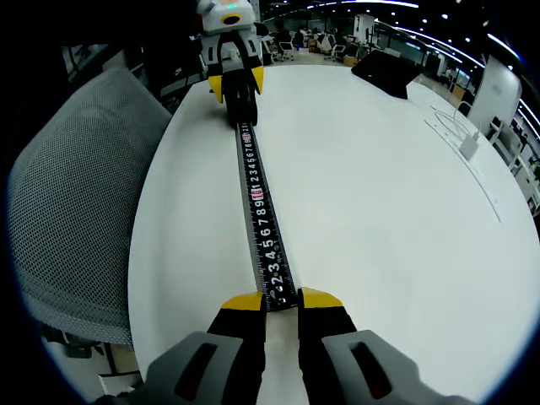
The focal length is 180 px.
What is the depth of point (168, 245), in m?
0.153
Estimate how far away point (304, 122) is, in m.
0.253
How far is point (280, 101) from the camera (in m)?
0.302
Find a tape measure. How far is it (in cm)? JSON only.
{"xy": [268, 257], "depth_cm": 13.5}
